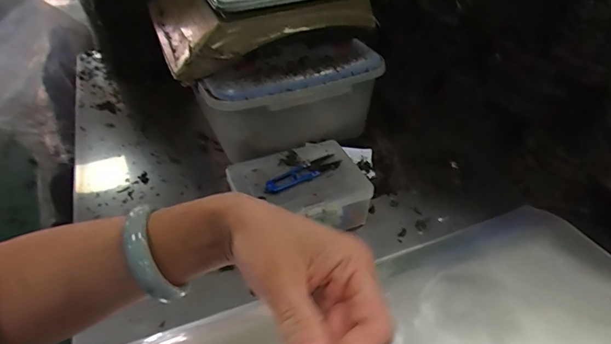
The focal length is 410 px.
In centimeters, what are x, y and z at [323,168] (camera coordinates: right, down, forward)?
(2.6, -0.5, 58.0)

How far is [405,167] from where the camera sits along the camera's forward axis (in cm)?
69.4

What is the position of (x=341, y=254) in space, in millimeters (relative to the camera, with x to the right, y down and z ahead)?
(20, 45, 223)

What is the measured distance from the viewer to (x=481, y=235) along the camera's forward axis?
0.564 metres

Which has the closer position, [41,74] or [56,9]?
[56,9]

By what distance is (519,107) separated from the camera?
0.638m

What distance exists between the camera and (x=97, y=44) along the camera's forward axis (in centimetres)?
79.1

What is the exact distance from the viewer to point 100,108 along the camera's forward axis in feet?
2.447

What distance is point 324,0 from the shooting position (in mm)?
546

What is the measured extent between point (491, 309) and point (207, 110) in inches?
17.68

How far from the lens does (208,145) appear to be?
27.68 inches

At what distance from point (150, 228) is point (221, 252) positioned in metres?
0.050

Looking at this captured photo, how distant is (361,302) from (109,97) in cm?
70.8

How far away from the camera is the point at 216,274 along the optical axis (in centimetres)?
53.9

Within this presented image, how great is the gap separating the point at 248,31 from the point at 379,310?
1.340 ft

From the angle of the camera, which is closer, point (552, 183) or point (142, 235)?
point (142, 235)

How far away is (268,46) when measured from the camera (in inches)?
22.61

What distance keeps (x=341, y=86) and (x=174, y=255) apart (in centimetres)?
41.8

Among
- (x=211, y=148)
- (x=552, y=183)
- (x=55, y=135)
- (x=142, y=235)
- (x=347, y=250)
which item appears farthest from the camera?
(x=55, y=135)

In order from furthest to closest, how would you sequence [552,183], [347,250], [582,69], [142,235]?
[552,183] → [582,69] → [142,235] → [347,250]

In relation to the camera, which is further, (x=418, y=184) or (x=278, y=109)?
(x=418, y=184)

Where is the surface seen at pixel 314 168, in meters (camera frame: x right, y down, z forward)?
(0.013, -0.005, 0.577)

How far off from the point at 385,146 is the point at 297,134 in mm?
160
